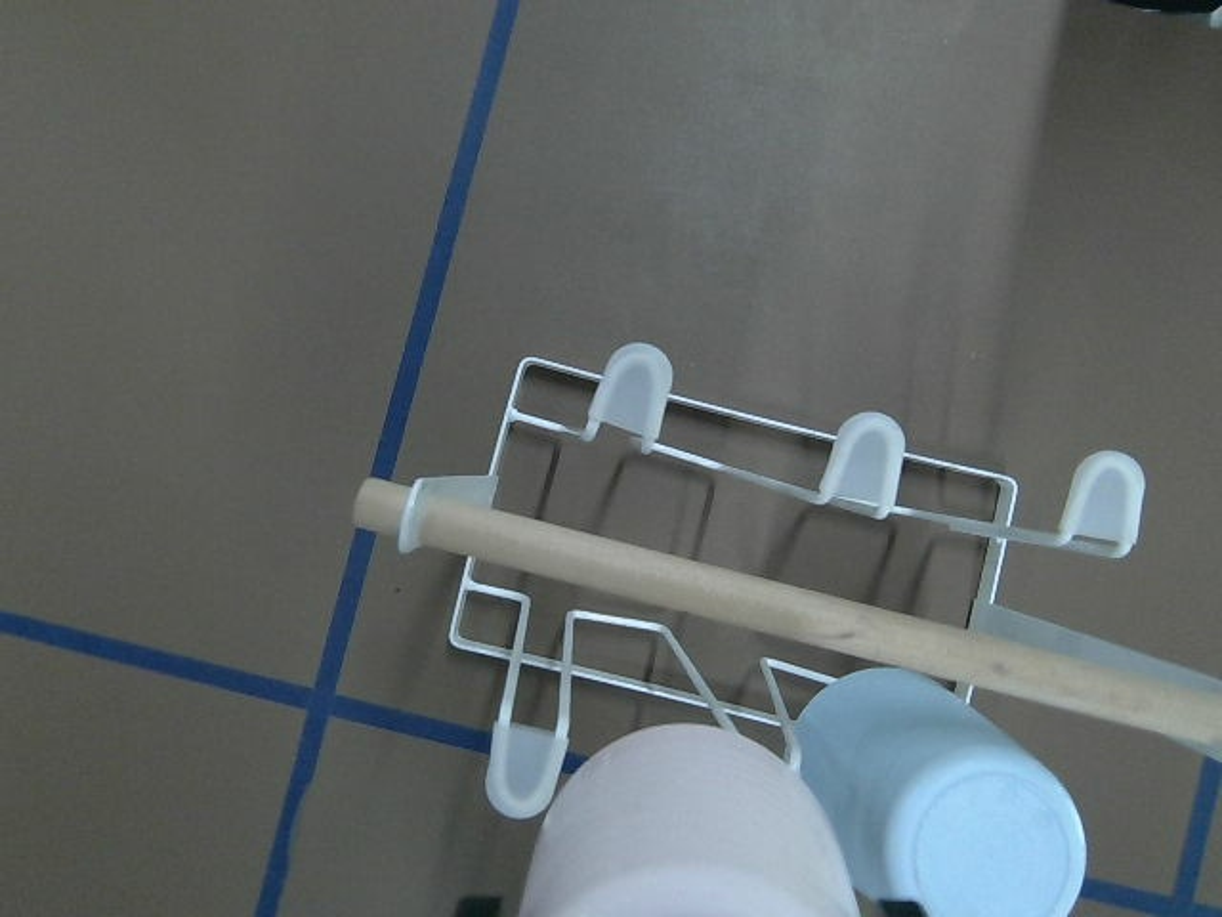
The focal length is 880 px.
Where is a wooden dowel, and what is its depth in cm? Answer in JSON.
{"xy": [764, 604], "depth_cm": 22.7}
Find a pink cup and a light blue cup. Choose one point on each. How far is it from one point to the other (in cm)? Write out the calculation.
Pink cup: at (688, 843), depth ≈ 14.4 cm
Light blue cup: at (946, 805), depth ≈ 23.9 cm
Gap across the image ≈ 8.4 cm
Depth gap = 23.9 − 14.4 = 9.5 cm
Distance = √(gap across the image² + depth gap²) = √(8.4² + 9.5²) = 12.7 cm
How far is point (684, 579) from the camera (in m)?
0.23
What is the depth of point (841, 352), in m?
0.40
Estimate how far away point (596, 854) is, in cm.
14.9
